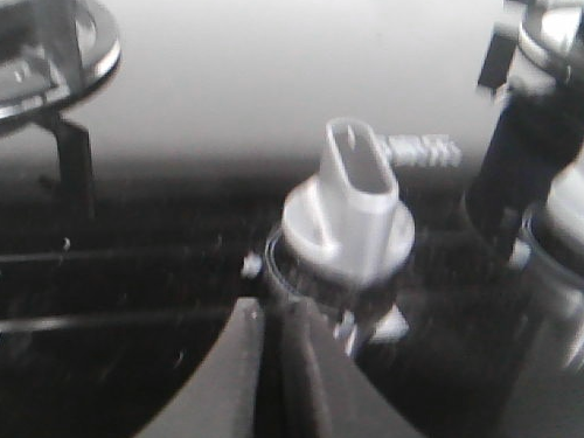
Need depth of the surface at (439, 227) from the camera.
0.223 m
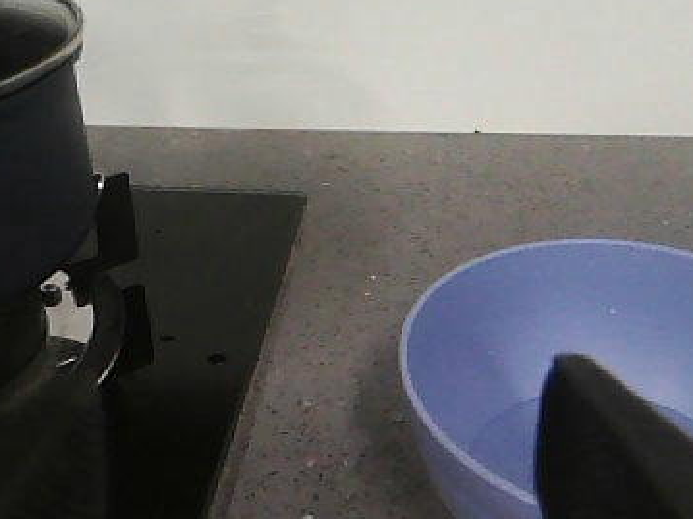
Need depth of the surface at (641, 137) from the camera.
0.612 m
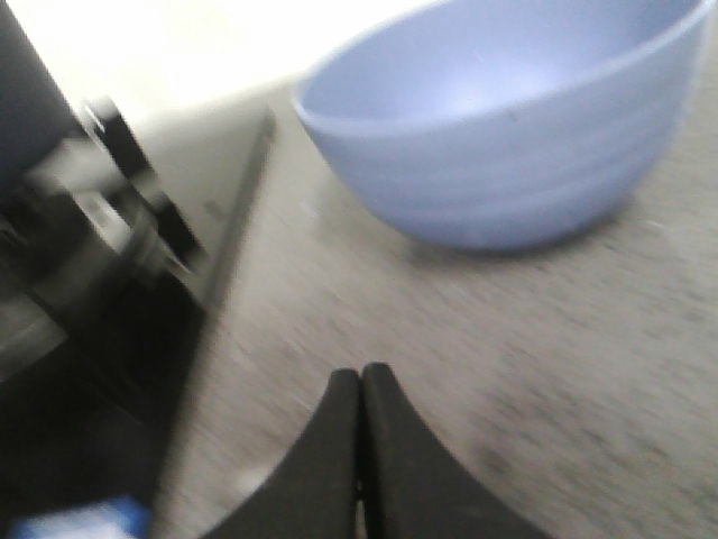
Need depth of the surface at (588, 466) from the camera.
0.140 m
